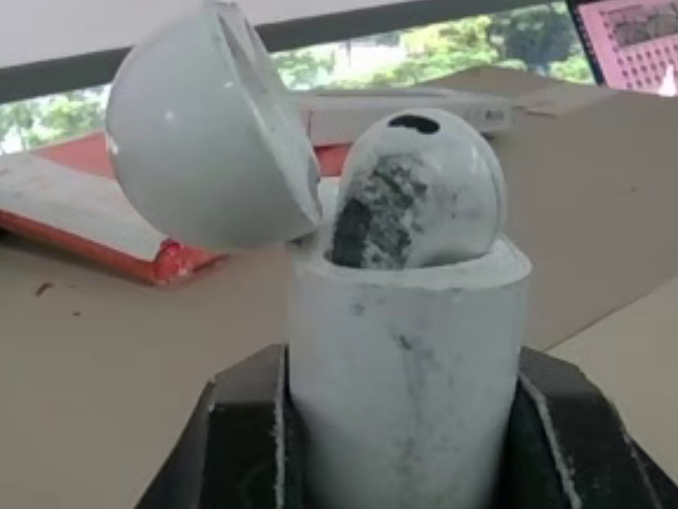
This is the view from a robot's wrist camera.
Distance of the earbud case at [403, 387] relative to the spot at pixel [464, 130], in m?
0.023 m
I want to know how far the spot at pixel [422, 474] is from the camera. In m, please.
0.076 m
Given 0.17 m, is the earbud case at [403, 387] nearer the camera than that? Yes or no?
yes
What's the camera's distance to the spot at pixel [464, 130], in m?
0.080 m
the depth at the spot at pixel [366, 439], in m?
0.076 m
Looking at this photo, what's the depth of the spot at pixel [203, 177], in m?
0.076 m
